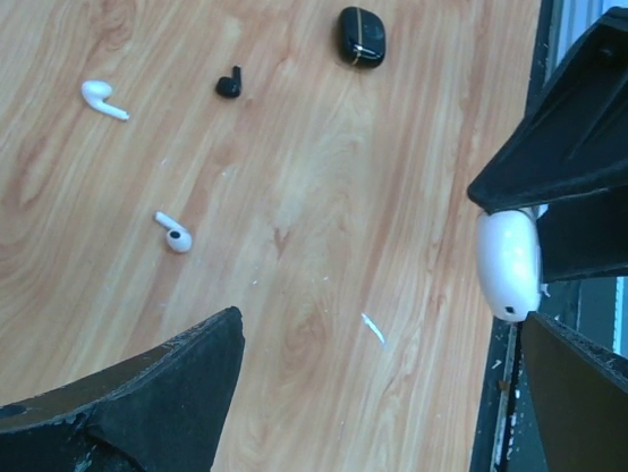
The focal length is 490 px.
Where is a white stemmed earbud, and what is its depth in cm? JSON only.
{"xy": [178, 238], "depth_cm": 32.0}
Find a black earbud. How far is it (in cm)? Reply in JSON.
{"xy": [228, 83], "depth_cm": 36.3}
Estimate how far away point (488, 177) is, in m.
0.18
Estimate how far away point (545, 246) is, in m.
0.23
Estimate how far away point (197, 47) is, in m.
0.37
